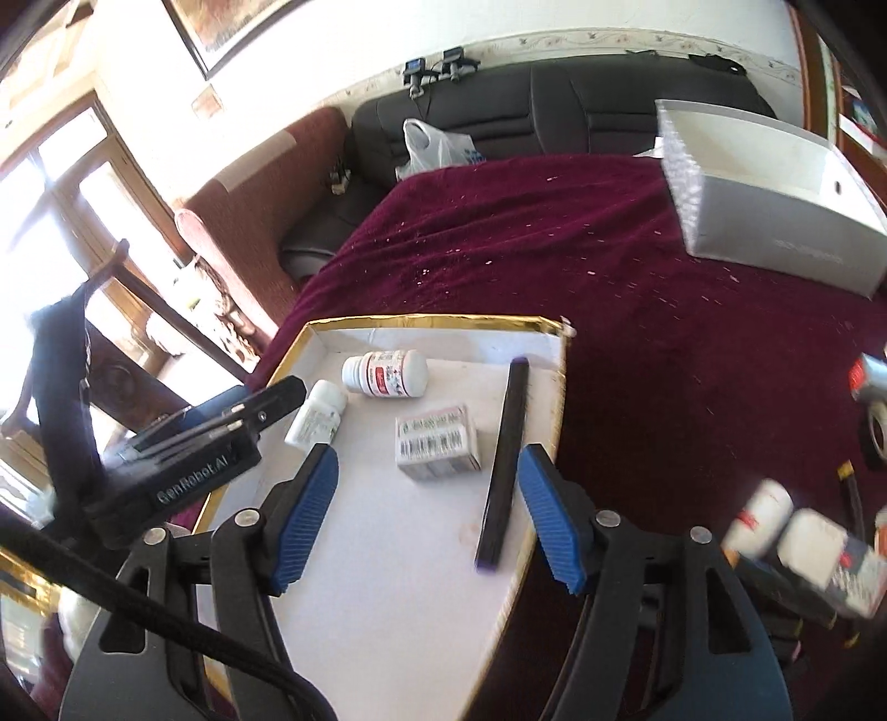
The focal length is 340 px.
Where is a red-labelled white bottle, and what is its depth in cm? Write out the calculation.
Position in the image: (385, 373)
Edge pixels: (341, 374), (428, 374)
Size in the image = 428 - 341 = 87 px
Actual size: about 6.6 cm
Distance = focal length * actual size / size in the image = 340 * 6.6 / 87 = 25.8 cm
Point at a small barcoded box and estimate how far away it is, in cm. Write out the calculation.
Position in the image: (437, 442)
Edge pixels: (394, 453), (476, 435)
Size in the image = sqrt((476 - 394)^2 + (453 - 435)^2) = 84 px
Actual size: about 5.1 cm
Distance = focal length * actual size / size in the image = 340 * 5.1 / 84 = 20.6 cm
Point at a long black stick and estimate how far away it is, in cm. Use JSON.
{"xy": [504, 460], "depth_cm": 19.4}
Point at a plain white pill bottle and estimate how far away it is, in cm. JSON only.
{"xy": [315, 414], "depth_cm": 24.7}
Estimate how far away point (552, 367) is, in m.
0.228
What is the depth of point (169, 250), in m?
2.277
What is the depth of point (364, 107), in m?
1.188
